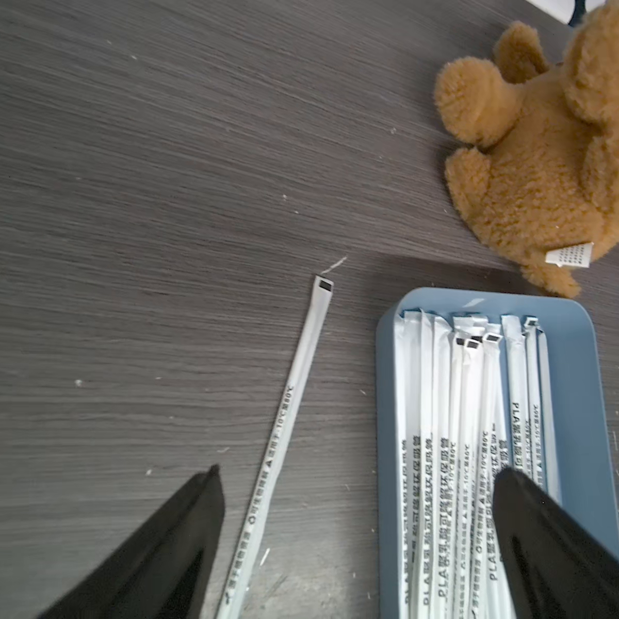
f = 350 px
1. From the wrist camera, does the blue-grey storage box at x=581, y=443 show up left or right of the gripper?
The blue-grey storage box at x=581, y=443 is positioned to the gripper's right.
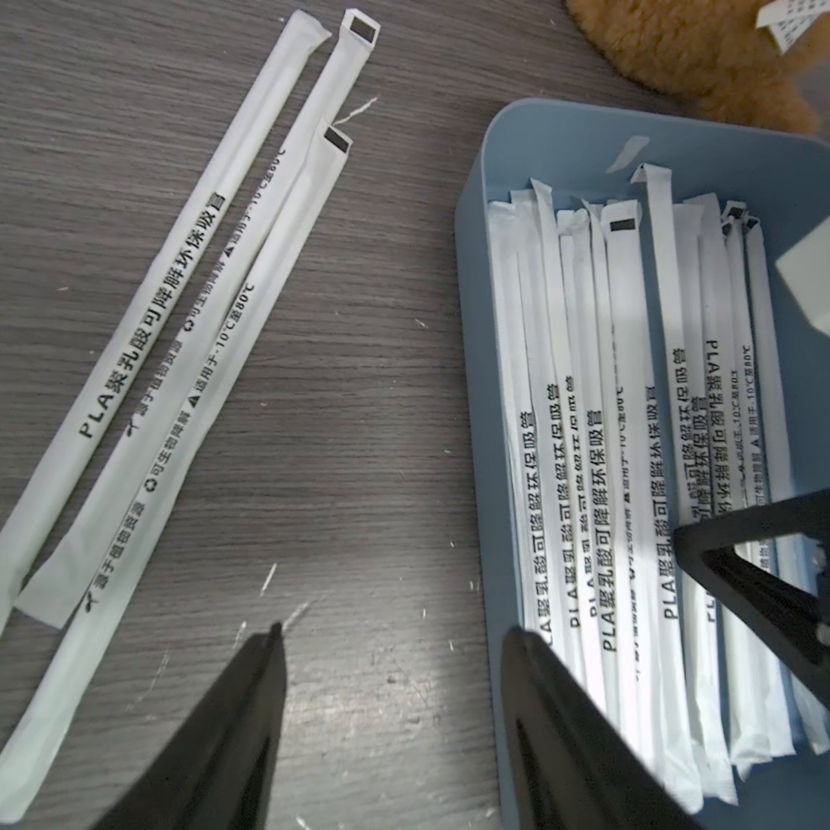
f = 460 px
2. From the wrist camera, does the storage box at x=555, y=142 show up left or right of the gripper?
The storage box at x=555, y=142 is positioned to the gripper's right.
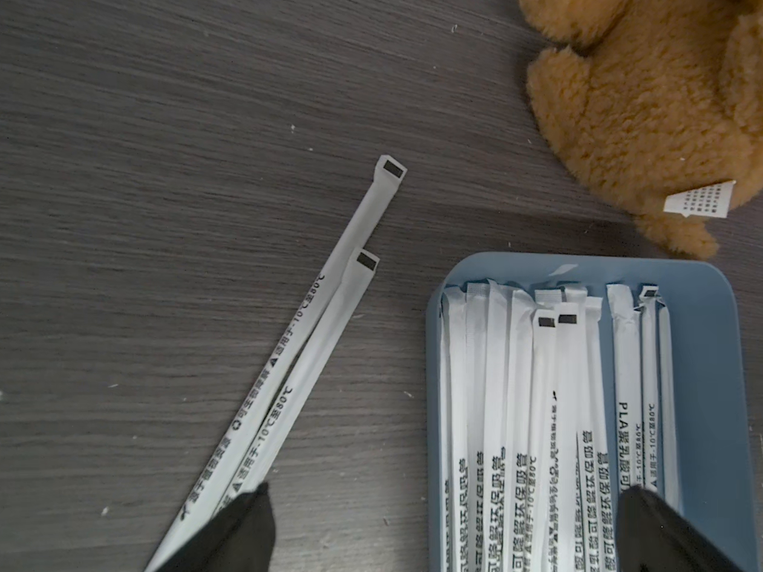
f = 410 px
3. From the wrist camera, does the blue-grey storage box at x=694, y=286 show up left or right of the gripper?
The blue-grey storage box at x=694, y=286 is positioned to the gripper's right.
